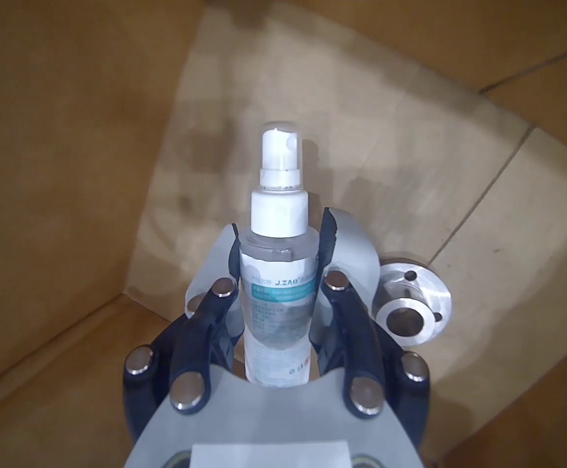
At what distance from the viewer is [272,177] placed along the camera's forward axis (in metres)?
0.097

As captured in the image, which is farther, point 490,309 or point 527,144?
point 490,309

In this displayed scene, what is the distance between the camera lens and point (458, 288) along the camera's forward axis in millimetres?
134

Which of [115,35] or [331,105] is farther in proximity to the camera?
[331,105]

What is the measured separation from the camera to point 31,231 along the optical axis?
3.67 inches

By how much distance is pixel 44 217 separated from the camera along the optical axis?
0.096m

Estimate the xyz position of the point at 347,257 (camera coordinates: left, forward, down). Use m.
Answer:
(-0.025, 0.098, 0.010)

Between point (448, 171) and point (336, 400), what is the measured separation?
0.385 ft

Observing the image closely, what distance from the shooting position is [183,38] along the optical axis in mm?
113

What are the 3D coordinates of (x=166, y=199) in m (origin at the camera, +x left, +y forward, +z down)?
(0.074, 0.148, -0.022)

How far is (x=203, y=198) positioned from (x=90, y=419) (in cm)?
13.2

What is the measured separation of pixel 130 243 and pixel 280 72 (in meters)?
0.143

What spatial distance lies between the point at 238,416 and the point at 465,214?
0.136 m

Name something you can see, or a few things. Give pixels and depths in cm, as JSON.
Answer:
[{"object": "cardboard box", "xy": [74, 151], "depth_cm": 9.5}, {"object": "spray bottle", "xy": [277, 294], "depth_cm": 10.2}, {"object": "metal flange", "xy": [412, 309], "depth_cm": 12.9}]

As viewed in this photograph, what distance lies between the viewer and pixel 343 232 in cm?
10.4

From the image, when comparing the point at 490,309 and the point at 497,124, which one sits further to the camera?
the point at 490,309

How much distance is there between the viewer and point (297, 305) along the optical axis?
10.6 cm

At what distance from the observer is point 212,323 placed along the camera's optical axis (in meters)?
0.075
